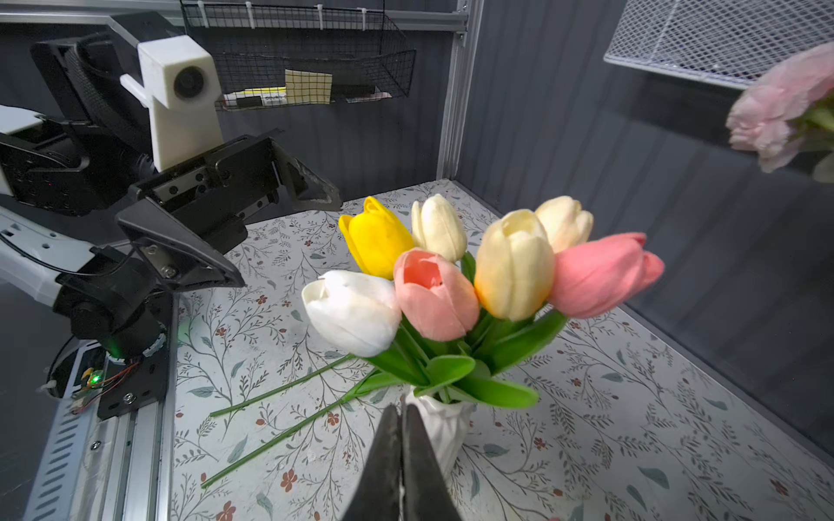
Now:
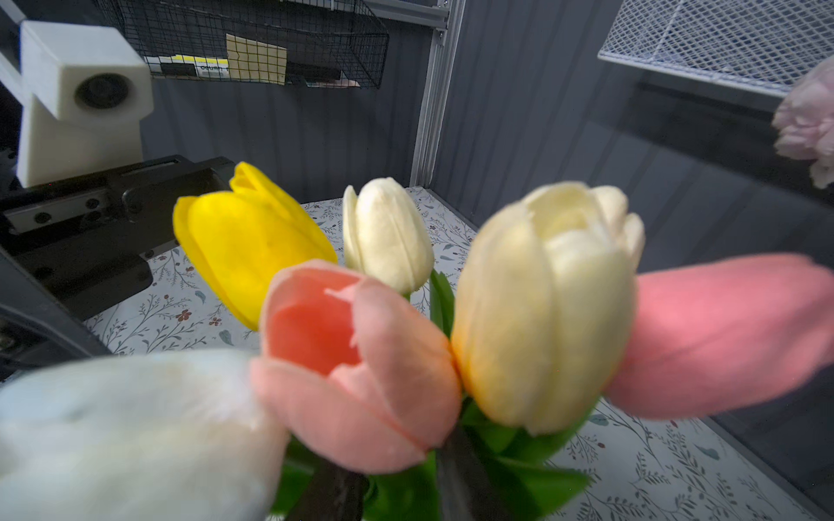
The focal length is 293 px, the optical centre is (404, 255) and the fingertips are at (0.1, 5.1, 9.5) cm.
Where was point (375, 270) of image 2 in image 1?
[434, 249]
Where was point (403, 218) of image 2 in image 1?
[449, 219]
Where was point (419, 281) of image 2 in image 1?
[459, 255]
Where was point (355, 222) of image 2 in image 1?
[420, 222]
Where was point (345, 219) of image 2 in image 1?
[414, 219]
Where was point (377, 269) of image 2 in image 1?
[435, 248]
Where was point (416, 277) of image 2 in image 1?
[457, 252]
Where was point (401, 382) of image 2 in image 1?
[456, 292]
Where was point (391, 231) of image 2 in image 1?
[442, 227]
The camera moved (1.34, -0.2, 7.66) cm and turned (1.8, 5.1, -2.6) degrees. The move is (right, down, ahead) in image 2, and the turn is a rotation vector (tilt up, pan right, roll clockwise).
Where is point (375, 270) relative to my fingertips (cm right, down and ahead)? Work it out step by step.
In image 1: (434, 249)
Lens distortion: small
Without the rotation = (434, 249) rotated by (-1.8, -5.1, 2.6) degrees = (408, 259)
Shift in x = 408 - 375 = 33 px
Pixels from centre = 408 - 404 = 4 px
Depth = (focal length · move right - pixels from centre · move ahead) / shift = (293 · 1.34 - 4 · 7.66) / 33 = (392.62 - 30.64) / 33 = 361.98 / 33 = 11.0 cm
Right of the camera = (x - centre x) · depth / focal length = (375 - 404) · 11.0 / 293 = -1.1 cm
Down from the camera = (y - centre y) · depth / focal length = (270 - 255) · 11.0 / 293 = 0.6 cm
From the fingertips = (right, down, depth) - fingertips = (-1.1, 0.6, 11.0) - (0.1, 5.1, 9.5) = (-1.2, -4.5, 1.5) cm
Between the fingers? no
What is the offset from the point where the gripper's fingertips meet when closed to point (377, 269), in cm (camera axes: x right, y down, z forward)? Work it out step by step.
In image 1: (435, 248)
Lens distortion: small
Without the rotation = (435, 248) rotated by (-1.8, -5.1, 2.6) degrees = (409, 258)
Shift in x = 409 - 377 = 32 px
Pixels from centre = 409 - 404 = 5 px
Depth = (focal length · move right - pixels from centre · move ahead) / shift = (293 · 1.34 - 5 · 7.66) / 32 = (392.62 - 38.3) / 32 = 354.32 / 32 = 11.1 cm
Right of the camera = (x - centre x) · depth / focal length = (377 - 404) · 11.1 / 293 = -1.0 cm
Down from the camera = (y - centre y) · depth / focal length = (269 - 255) · 11.1 / 293 = 0.5 cm
From the fingertips = (right, down, depth) - fingertips = (-1.0, 0.5, 11.1) - (0.1, 5.1, 9.5) = (-1.1, -4.6, 1.6) cm
Between the fingers? no
